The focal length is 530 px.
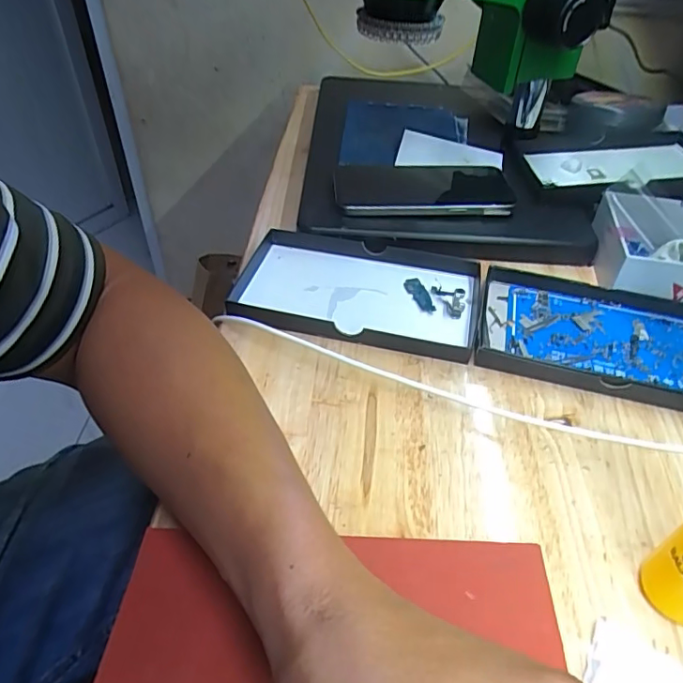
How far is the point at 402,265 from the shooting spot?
43.3 centimetres

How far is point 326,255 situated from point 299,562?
0.308 metres

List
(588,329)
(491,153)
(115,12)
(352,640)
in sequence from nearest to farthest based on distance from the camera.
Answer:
(352,640), (588,329), (491,153), (115,12)

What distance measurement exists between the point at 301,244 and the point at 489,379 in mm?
194

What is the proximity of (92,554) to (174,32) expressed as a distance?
832 millimetres

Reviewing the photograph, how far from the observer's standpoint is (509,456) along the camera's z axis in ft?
0.992

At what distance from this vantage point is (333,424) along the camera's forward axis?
1.045 feet

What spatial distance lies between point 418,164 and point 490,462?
0.318 metres

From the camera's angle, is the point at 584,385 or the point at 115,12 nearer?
the point at 584,385

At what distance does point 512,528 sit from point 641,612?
67 millimetres

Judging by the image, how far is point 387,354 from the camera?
36.5 cm

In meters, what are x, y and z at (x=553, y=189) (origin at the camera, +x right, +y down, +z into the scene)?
(0.196, -0.139, 0.486)

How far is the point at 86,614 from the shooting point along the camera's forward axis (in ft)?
1.312

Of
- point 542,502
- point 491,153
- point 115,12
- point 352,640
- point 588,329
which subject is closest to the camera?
point 352,640

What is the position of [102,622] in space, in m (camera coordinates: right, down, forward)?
(-0.183, 0.216, 0.403)

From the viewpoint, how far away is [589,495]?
0.285 meters

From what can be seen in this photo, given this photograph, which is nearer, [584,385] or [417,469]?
[417,469]

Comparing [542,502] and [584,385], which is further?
[584,385]

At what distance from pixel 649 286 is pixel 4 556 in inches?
20.55

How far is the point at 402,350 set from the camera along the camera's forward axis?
36.2cm

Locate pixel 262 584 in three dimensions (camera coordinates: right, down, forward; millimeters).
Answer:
(-26, 80, 170)

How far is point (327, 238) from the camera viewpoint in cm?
43.9

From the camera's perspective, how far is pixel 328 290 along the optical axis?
0.412m
